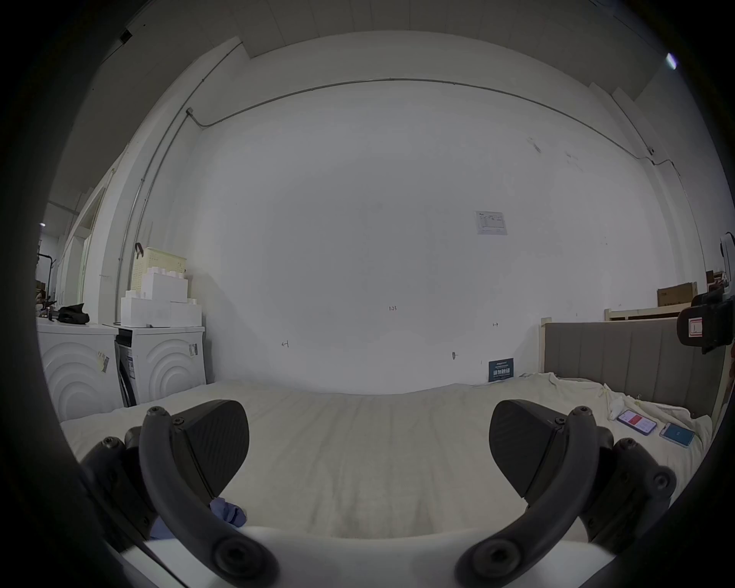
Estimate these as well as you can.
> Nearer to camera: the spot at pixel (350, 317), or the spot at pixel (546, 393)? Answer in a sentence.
In the depth comparison of the spot at pixel (350, 317) and the spot at pixel (546, 393), the closer one is the spot at pixel (546, 393).
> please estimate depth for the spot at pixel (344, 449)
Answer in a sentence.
Seen from the camera, the spot at pixel (344, 449) lies at a depth of 537mm.
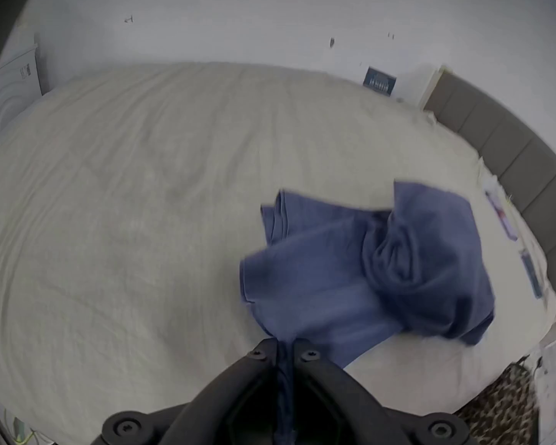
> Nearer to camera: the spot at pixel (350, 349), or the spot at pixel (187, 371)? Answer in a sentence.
In the depth comparison of the spot at pixel (350, 349) and the spot at pixel (187, 371), the closer one is the spot at pixel (187, 371).
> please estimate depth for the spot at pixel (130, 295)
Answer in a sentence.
Seen from the camera, the spot at pixel (130, 295) lies at a depth of 154mm.
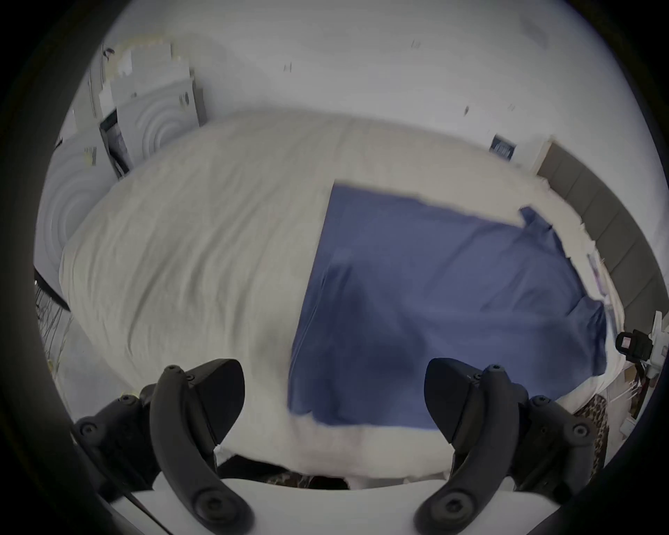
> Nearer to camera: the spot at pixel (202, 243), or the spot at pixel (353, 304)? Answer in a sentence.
In the depth comparison of the spot at pixel (202, 243) and the spot at pixel (353, 304), the closer one is the spot at pixel (353, 304).
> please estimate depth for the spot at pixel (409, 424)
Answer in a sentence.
Seen from the camera, the spot at pixel (409, 424) lies at a depth of 132mm.
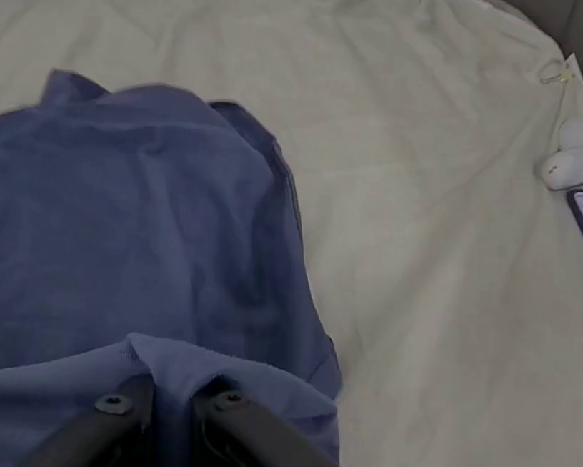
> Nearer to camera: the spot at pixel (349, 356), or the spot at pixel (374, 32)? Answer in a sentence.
In the depth comparison of the spot at pixel (349, 356) and the spot at pixel (374, 32), the closer one is the spot at pixel (349, 356).
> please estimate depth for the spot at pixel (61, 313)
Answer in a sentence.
Seen from the camera, the spot at pixel (61, 313) lies at a depth of 192mm.
